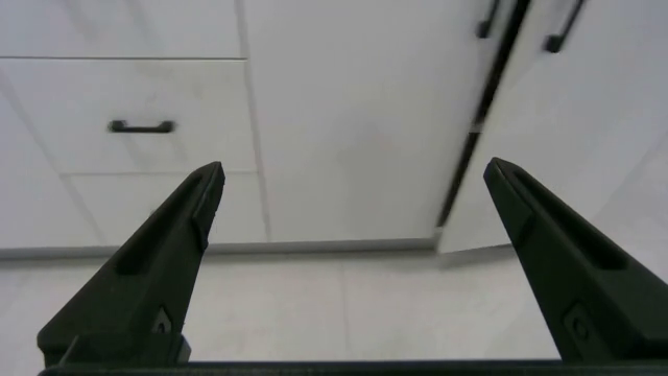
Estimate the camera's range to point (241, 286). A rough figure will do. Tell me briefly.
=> I'd estimate 832 mm.
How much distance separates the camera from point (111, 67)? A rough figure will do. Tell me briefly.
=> Point (111, 67) sits about 525 mm away.
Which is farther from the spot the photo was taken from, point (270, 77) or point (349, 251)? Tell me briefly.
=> It's point (349, 251).
